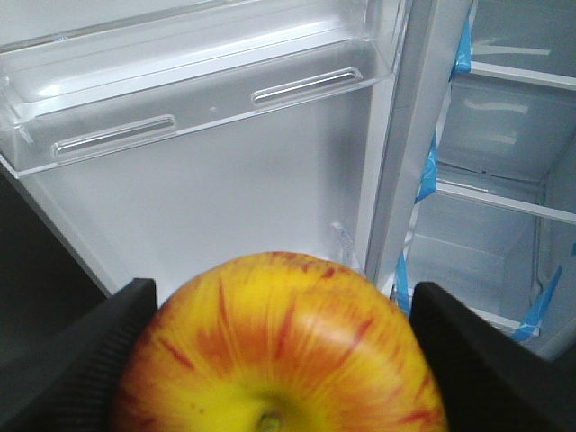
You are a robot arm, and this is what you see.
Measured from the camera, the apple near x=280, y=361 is 3.3in away.
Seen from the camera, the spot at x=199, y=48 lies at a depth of 12.7in.
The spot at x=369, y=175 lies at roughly 19.8in from the camera.
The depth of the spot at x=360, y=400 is 3.3in.
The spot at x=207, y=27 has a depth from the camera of 12.6in.
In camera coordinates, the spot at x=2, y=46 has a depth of 11.2in.
